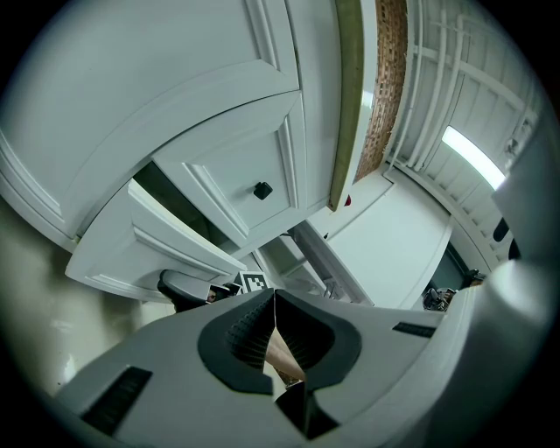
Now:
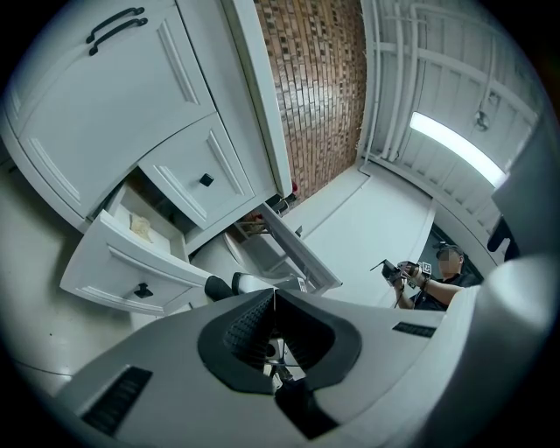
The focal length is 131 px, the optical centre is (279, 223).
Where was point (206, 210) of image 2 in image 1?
[250, 227]
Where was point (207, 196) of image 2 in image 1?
[255, 210]
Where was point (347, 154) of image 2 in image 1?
[374, 157]
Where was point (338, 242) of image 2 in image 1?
[358, 251]
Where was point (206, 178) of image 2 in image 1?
[263, 188]
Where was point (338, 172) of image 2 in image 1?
[362, 175]
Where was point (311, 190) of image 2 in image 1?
hidden
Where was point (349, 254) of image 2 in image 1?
[368, 264]
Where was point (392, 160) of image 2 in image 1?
[417, 170]
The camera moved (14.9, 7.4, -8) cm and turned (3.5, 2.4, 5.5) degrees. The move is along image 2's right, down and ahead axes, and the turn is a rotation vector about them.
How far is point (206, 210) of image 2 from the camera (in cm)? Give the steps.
Match in image 1: (250, 227)
Lens distortion: too large to triangulate
Estimated depth ≈ 38.6 cm
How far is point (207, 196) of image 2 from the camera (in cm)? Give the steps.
Match in image 1: (255, 210)
Lens distortion: too large to triangulate
Estimated depth ≈ 35.9 cm
